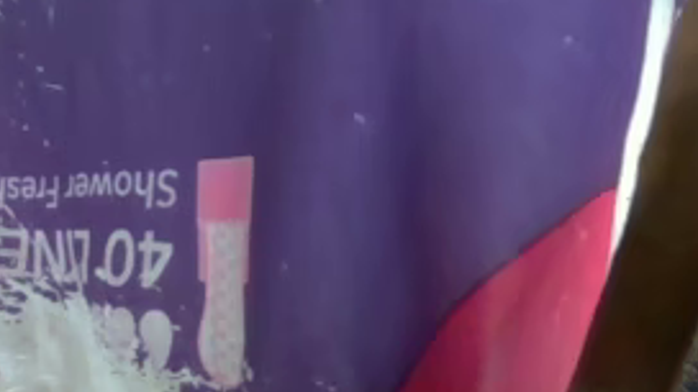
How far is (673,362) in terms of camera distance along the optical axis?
14.7 centimetres

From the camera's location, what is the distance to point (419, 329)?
2.71 inches

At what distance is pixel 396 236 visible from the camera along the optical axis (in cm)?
7.0

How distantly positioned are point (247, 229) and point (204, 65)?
0.053 feet

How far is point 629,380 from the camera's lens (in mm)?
149

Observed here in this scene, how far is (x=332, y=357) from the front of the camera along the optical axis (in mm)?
71

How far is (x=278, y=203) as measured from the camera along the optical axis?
2.89 inches

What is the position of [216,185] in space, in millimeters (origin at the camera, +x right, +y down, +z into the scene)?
(-12, -1, 76)

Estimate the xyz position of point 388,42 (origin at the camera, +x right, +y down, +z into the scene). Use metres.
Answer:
(0.003, -0.013, 0.072)

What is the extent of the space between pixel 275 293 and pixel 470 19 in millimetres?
28

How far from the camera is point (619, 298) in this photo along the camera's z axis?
0.488 ft

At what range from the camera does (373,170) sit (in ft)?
0.233

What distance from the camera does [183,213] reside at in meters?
0.077

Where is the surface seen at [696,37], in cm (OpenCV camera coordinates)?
(5.8, -2.7, 14.2)
